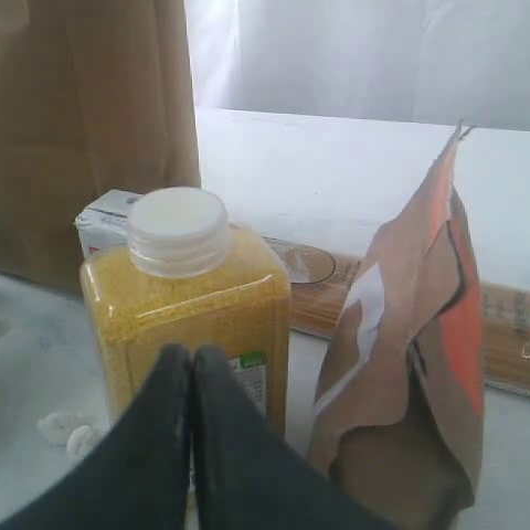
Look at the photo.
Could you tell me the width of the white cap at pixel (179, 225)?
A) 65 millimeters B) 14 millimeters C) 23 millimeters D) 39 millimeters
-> D)
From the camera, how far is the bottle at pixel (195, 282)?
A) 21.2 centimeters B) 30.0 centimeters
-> A)
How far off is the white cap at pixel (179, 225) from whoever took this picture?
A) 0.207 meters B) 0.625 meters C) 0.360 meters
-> A)
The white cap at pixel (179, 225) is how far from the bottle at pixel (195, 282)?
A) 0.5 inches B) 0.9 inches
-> B)
